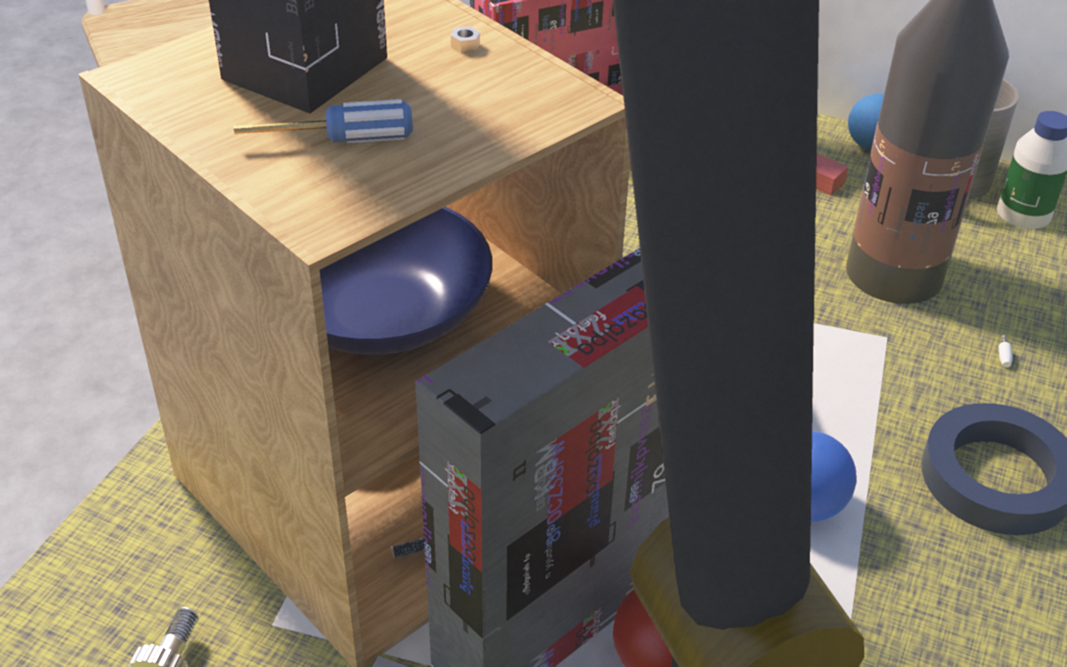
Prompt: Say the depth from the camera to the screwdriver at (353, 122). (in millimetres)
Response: Around 731 millimetres.

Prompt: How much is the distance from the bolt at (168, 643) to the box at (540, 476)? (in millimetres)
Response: Around 300 millimetres.

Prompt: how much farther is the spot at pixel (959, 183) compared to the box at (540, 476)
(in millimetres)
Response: Around 355 millimetres.

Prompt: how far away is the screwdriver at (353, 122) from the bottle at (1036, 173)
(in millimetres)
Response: Around 758 millimetres.

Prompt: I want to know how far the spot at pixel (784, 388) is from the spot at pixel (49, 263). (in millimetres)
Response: Around 2206 millimetres.

